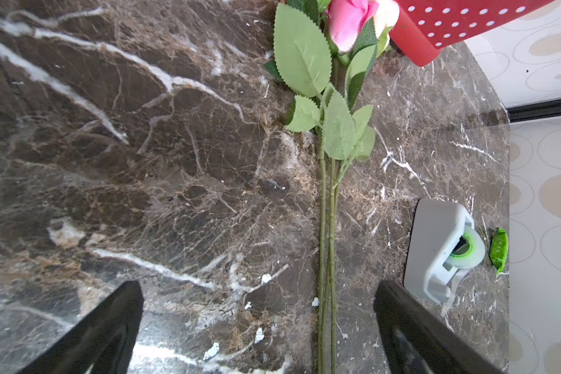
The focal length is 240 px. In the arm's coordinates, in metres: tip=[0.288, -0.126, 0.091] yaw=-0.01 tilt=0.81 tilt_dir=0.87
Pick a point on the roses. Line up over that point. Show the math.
Roses: at (350, 13)
Where the gripper would land: (189, 251)
Error right in the picture: about 0.123 m
Error up in the picture: about 0.183 m
Picture right, in the arm's axes = (cos(yaw), sin(yaw)) = (cos(-0.01), sin(-0.01)) = (1.000, -0.010)
Picture up, in the arm's axes = (-sin(yaw), cos(yaw)) = (0.010, 1.000)
Move = error right * picture right + error up * picture up = 0.123 * (1.000, -0.010) + 0.183 * (0.010, 1.000) = (0.125, 0.182) m
Goal = tip + move = (0.288, -0.126) + (0.125, 0.182) = (0.413, 0.056) m
Length of the move = sqrt(0.125^2 + 0.182^2) = 0.221 m
Lined up before moving (within 0.02 m)? 0.221 >= 0.02, so no
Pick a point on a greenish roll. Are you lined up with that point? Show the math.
Greenish roll: at (473, 255)
Where the gripper would land: (189, 251)
Error right in the picture: about 0.322 m
Error up in the picture: about -0.035 m
Picture right, in the arm's axes = (cos(yaw), sin(yaw)) = (cos(-0.01), sin(-0.01)) = (1.000, -0.010)
Picture up, in the arm's axes = (-sin(yaw), cos(yaw)) = (0.010, 1.000)
Move = error right * picture right + error up * picture up = 0.322 * (1.000, -0.010) + (-0.035) * (0.010, 1.000) = (0.322, -0.038) m
Goal = tip + move = (0.288, -0.126) + (0.322, -0.038) = (0.610, -0.164) m
Length of the move = sqrt(0.322^2 + (-0.038)^2) = 0.324 m
Lined up (within 0.02 m)? 0.324 >= 0.02, so no
